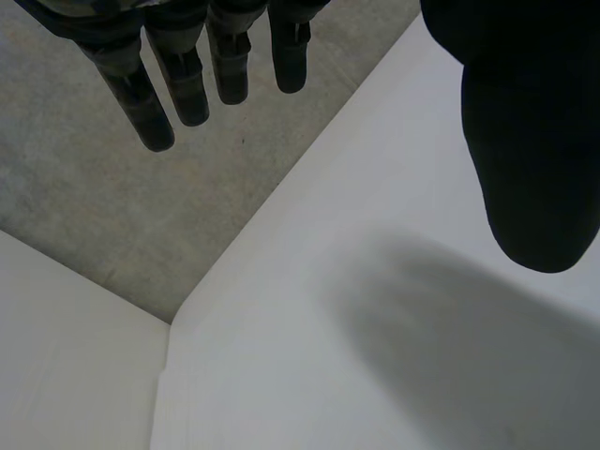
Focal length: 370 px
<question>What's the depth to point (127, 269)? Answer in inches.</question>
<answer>26.1 in</answer>
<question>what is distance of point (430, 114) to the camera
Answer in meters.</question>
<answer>0.390 m</answer>
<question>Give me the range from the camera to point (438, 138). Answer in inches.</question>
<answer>13.8 in</answer>
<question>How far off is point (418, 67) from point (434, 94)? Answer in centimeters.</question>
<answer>10.9 cm</answer>
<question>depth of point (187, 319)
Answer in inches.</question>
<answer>24.2 in</answer>
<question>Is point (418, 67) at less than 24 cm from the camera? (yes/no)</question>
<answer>No</answer>
